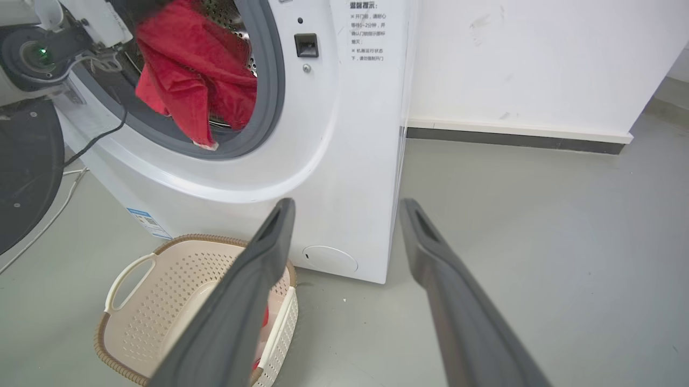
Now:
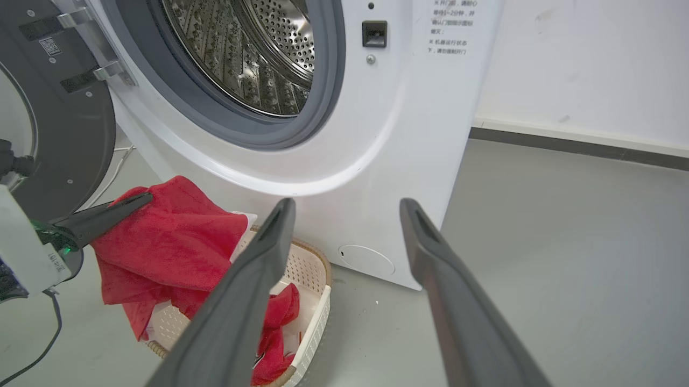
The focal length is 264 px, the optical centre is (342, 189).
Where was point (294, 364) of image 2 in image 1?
[261, 365]
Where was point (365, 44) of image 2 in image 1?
[299, 54]
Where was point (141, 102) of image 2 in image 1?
[90, 121]
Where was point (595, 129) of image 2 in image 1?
[532, 123]
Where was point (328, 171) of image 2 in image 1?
[283, 176]
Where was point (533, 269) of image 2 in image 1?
[486, 254]
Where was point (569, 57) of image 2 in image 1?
[502, 60]
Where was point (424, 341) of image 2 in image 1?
[391, 331]
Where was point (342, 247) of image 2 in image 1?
[306, 249]
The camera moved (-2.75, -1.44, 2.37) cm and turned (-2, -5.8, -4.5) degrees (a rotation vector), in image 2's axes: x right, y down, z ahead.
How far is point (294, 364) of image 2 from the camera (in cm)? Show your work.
In image 1: (261, 365)
Lens distortion: small
Without the rotation = (261, 365) rotated by (2, 5.8, 4.5) degrees = (278, 342)
Disparity in y = 342 - 364 = -22 px
Pixels from centre = 342 - 189 = 153 px
Depth = (focal length * move down - pixels from centre * move ahead) / disparity = (264 * (-1.44) - 153 * 2.37) / (-22) = (-380.16 - 362.61) / (-22) = -742.77 / (-22) = 33.8 cm
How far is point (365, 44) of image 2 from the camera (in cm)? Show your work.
In image 1: (299, 54)
Lens distortion: small
Without the rotation = (299, 54) rotated by (2, 5.8, 4.5) degrees = (337, 42)
Disparity in x = 337 - 365 = -28 px
Pixels from centre = 337 - 342 = -5 px
Depth = (focal length * move right - pixels from centre * move ahead) / disparity = (264 * (-2.75) - (-5) * 2.37) / (-28) = (-726 - (-11.85)) / (-28) = -714.15 / (-28) = 25.5 cm
